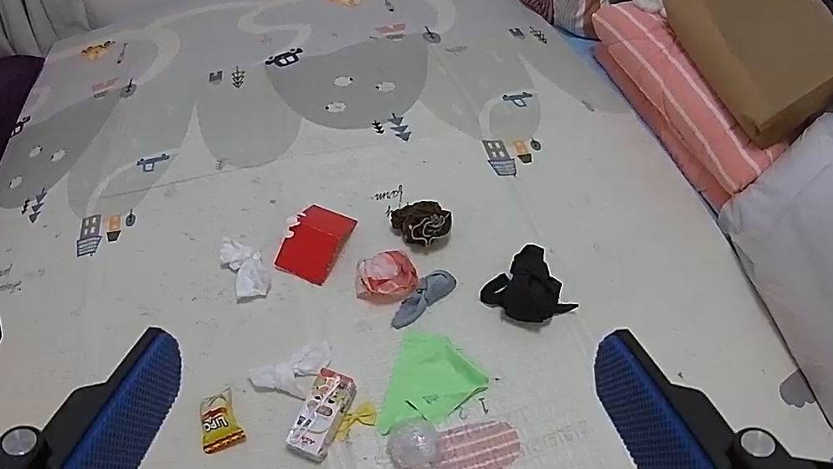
Is the yellow snack packet down or up from the red box located at (311,248) as it appears in the image? down
Quick check: is the red box located at (311,248) less than 16 centimeters wide? Yes
